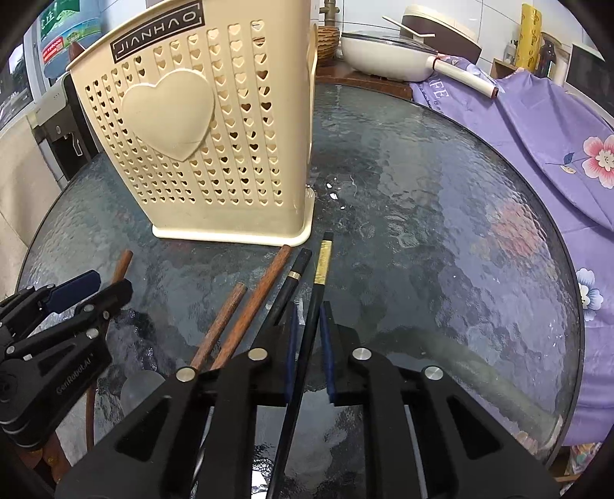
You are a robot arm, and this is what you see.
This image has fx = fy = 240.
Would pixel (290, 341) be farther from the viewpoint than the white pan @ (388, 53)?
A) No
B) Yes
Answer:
A)
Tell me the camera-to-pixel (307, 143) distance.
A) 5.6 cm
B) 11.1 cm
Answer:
B)
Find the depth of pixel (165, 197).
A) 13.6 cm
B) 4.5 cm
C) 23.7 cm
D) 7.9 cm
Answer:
A)
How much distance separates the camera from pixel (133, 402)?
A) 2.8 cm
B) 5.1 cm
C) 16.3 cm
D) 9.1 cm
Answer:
D)
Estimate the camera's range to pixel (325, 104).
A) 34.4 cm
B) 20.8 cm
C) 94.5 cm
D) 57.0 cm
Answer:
A)
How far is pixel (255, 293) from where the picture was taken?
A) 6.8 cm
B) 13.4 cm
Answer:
B)
